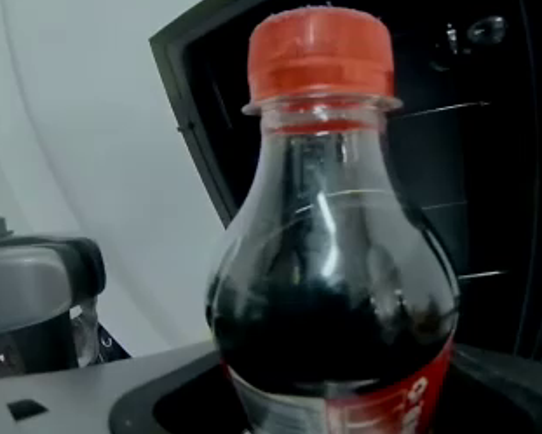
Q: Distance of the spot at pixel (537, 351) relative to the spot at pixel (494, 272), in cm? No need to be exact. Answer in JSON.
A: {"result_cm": 12}
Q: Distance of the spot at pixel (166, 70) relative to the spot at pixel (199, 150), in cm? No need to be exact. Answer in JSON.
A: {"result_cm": 10}
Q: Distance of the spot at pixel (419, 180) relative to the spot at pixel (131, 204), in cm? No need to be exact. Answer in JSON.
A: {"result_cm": 63}
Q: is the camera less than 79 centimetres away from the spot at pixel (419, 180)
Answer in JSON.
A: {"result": true}
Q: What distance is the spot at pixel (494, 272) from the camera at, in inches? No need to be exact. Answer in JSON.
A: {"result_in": 10}
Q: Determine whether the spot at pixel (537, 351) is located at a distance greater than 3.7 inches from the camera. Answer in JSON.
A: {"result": true}
